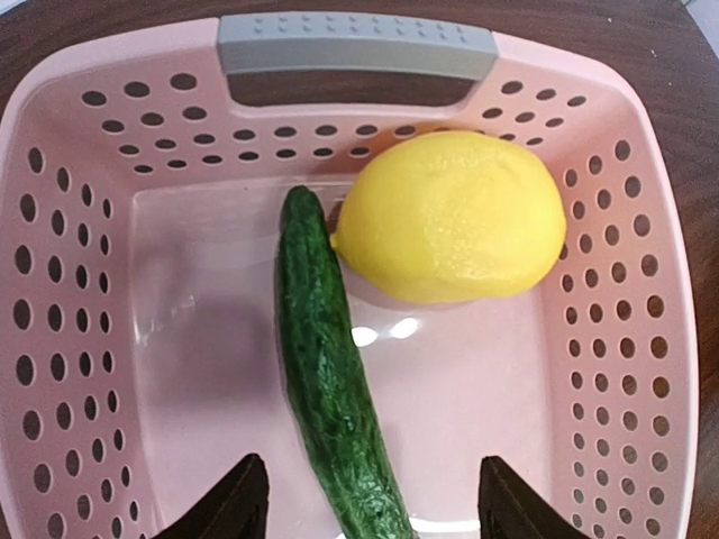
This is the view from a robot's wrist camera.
- To move the view from the lemon over to the cucumber, should the camera pan right or left?
- left
- Sweeping a sheet leftward across the whole view, which ends up covered last: the cucumber or the lemon?
- the cucumber
